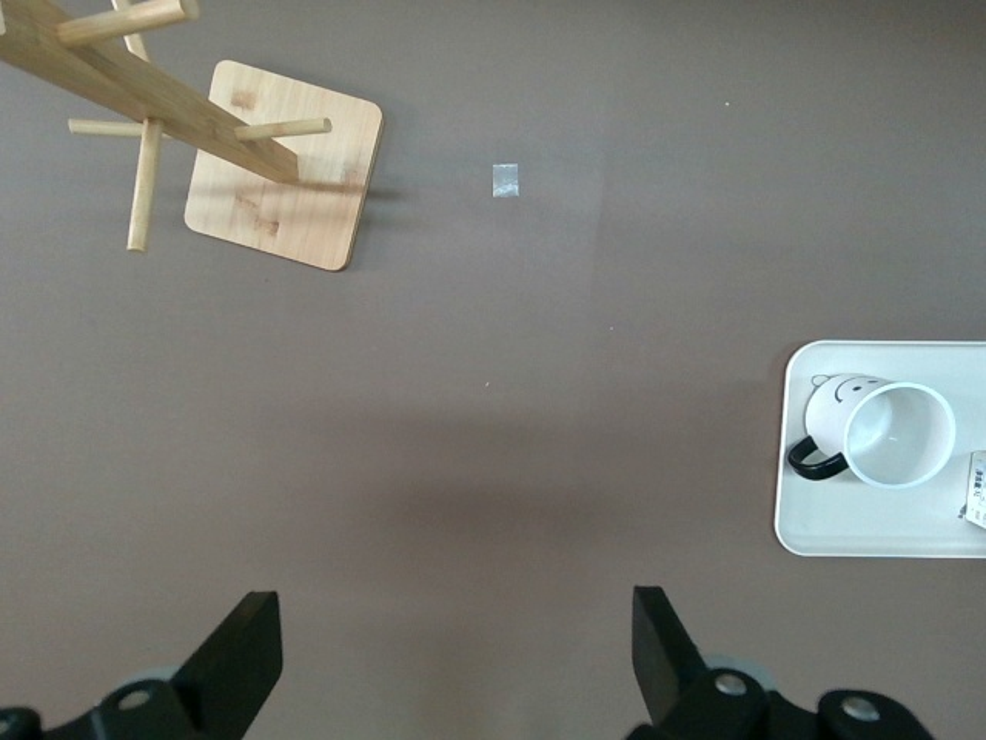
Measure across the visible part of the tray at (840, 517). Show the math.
Real size ≈ 21.9 cm
Opposite edges: (880, 555), (882, 342)
Size in the image = √((882 - 880)² + (555 - 342)²) = 213 px
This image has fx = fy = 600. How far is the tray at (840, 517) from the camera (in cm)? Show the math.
Distance from the camera = focal length · real size / size in the image = 600 · 21.9 / 213 = 61.7 cm
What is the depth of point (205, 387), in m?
0.600
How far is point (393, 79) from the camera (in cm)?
55.1
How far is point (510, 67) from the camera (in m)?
0.546
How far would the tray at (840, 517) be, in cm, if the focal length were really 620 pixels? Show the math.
Distance from the camera = focal length · real size / size in the image = 620 · 21.9 / 213 = 63.7 cm
